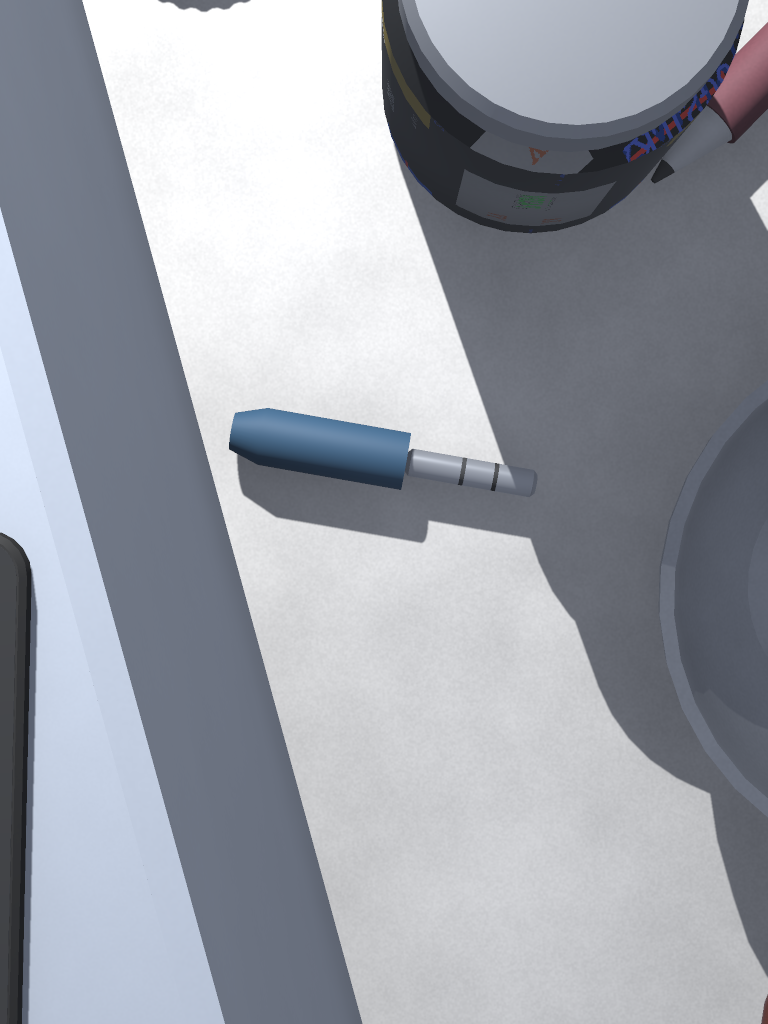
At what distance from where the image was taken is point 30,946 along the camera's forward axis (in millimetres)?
377

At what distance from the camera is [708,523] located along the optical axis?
0.36m

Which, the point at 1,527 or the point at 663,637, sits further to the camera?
the point at 1,527

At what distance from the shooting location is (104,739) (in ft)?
1.24

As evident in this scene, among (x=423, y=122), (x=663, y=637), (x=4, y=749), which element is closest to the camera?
(x=423, y=122)

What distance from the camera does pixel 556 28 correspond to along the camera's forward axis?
0.28m

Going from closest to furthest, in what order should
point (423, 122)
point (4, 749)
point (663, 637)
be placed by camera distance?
point (423, 122)
point (663, 637)
point (4, 749)

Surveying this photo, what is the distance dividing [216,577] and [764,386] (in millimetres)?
120

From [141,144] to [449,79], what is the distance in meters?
0.12

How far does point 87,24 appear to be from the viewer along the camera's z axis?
0.37 m

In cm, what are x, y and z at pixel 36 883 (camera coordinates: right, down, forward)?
(-8.0, 8.6, 37.7)

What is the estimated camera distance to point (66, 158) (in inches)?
11.03

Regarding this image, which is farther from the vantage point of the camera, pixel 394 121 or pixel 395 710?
pixel 395 710

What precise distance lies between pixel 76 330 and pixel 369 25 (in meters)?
0.17

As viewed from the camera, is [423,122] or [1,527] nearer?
[423,122]

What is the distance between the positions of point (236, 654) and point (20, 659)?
0.07 meters

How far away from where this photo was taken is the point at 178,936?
0.21 meters

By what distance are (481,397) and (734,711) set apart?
9.1cm

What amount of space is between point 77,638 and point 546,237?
0.14 meters

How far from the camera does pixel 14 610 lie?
0.37 meters

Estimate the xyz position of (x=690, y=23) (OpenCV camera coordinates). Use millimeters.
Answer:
(53, -84, 280)

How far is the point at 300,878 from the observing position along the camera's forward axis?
33.6 cm

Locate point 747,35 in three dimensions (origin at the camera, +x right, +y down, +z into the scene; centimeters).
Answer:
(8.4, -11.0, 37.7)
